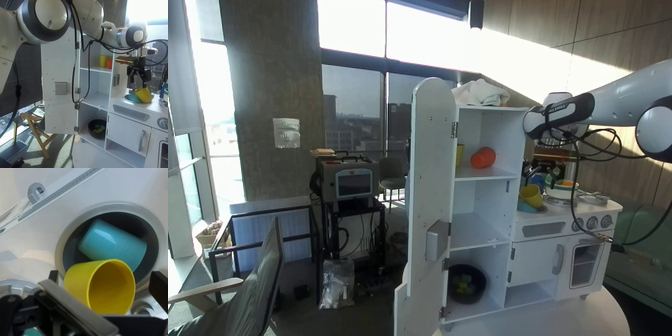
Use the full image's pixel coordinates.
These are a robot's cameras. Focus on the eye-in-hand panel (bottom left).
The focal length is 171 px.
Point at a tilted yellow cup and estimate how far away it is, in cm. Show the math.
Pixel: (77, 279)
Opposite edges: (64, 286), (135, 286)
Apparent size = 135 - 64 = 71 px
Actual size ≈ 9.8 cm
Distance = focal length * actual size / apparent size = 171 * 9.8 / 71 = 23.6 cm
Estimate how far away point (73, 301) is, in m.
0.095
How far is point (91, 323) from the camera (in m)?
0.078
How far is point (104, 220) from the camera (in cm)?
25.5
